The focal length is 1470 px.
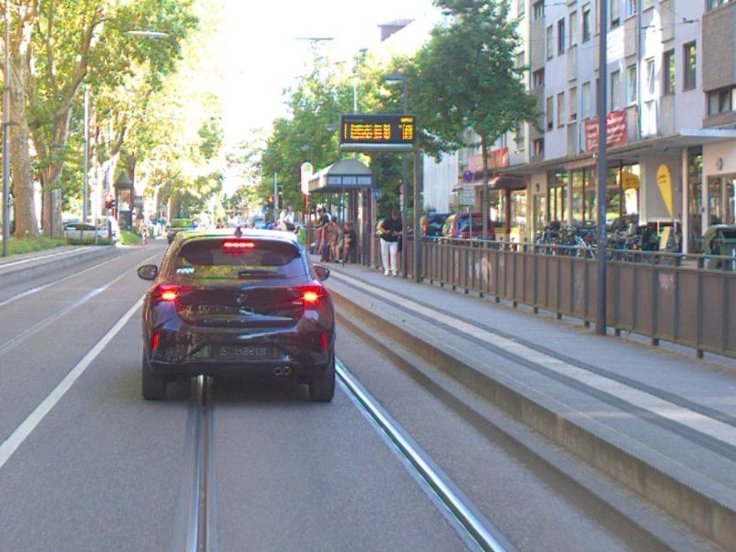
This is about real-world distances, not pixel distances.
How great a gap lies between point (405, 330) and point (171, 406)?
551 cm

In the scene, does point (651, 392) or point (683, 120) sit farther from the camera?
point (683, 120)

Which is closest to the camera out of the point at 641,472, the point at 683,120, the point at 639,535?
the point at 639,535

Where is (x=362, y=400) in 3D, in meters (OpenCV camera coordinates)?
(-0.05, 1.03, 13.03)

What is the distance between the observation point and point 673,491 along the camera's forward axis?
293 inches

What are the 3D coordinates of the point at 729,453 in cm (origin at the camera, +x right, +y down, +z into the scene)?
(188, 88, 795)

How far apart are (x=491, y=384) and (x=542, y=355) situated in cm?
168

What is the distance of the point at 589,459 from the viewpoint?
8.97 meters

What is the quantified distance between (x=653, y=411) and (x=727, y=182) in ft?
105

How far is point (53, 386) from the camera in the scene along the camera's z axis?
13.5 meters

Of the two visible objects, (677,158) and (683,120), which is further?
(677,158)

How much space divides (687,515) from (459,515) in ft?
4.25

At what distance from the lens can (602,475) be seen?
8.38 metres

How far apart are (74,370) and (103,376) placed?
570mm

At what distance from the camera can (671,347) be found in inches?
604

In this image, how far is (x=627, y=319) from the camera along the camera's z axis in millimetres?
17011

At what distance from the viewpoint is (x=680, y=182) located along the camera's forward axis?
4786 centimetres

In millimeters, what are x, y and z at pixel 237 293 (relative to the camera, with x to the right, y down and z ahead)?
(-1073, 138, 12109)

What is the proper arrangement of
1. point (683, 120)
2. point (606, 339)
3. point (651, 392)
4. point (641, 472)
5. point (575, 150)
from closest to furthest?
1. point (641, 472)
2. point (651, 392)
3. point (606, 339)
4. point (683, 120)
5. point (575, 150)

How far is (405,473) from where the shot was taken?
367 inches

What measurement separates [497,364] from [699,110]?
3152 cm

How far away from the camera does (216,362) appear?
1205cm

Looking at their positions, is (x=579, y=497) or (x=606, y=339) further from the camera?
(x=606, y=339)
